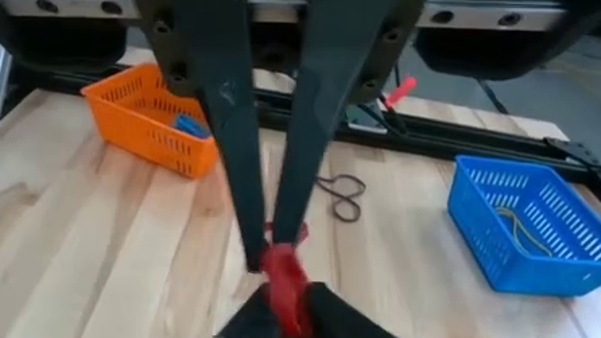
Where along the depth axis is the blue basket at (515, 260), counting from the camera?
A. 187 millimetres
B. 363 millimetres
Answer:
B
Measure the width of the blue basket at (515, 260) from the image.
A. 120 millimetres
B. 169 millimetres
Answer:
B
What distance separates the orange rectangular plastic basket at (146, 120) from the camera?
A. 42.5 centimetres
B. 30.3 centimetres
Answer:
A
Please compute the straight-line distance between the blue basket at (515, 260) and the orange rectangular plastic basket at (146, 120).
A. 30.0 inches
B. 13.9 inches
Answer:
B
